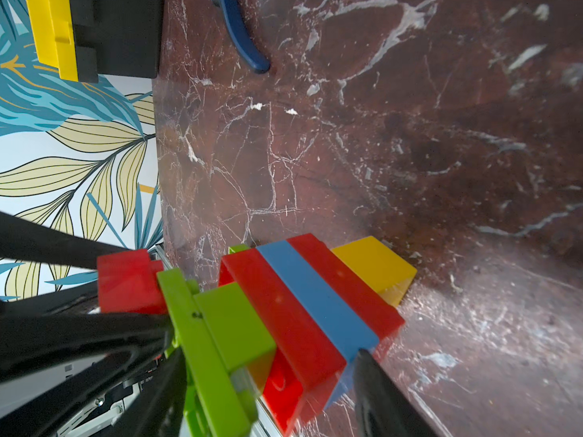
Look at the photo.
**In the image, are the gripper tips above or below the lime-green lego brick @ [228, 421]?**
Above

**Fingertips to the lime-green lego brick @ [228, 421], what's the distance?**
Around 2.6 cm

